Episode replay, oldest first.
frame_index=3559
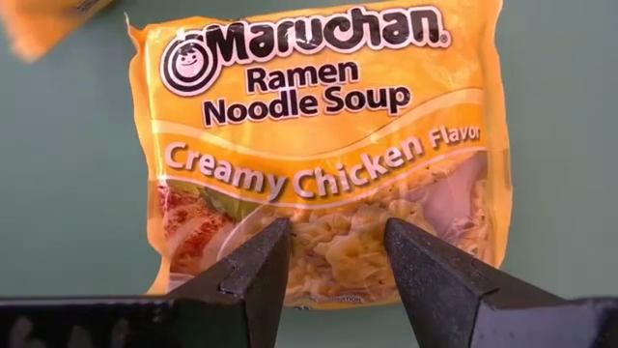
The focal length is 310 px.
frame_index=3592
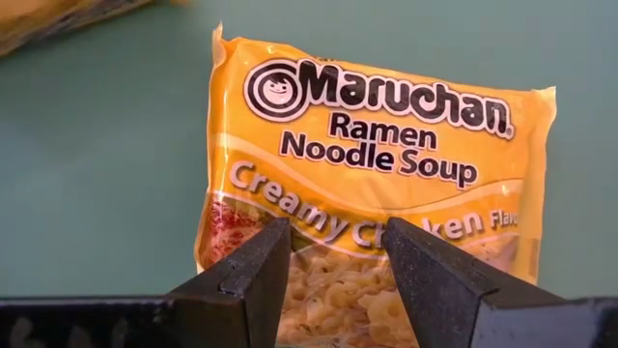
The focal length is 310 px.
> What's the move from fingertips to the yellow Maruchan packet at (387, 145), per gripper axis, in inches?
right by 0.6 inches, up by 1.2 inches, forward by 0.0 inches
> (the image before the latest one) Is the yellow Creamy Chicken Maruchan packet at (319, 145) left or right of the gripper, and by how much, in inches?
left by 0.3 inches
